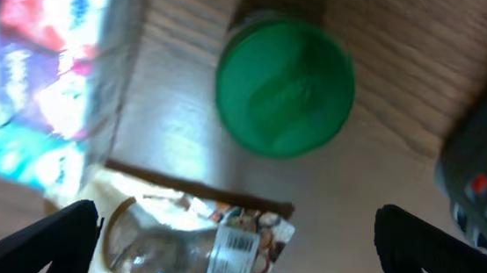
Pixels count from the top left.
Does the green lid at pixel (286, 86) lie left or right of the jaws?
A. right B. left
A
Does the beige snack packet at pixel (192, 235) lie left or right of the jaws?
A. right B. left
B
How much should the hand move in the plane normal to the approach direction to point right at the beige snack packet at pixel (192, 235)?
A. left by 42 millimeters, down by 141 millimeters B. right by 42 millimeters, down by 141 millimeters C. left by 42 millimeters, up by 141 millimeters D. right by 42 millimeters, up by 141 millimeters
A
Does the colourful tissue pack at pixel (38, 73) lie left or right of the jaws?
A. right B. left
B
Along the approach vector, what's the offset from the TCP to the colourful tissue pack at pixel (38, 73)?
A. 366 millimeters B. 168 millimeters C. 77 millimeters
C
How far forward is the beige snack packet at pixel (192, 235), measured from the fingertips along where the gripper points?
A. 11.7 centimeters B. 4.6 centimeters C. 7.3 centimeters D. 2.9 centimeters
A
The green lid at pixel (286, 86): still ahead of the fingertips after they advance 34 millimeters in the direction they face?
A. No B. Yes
B
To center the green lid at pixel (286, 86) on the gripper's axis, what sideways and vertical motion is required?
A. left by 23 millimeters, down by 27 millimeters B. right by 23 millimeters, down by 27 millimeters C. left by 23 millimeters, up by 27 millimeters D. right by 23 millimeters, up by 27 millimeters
D
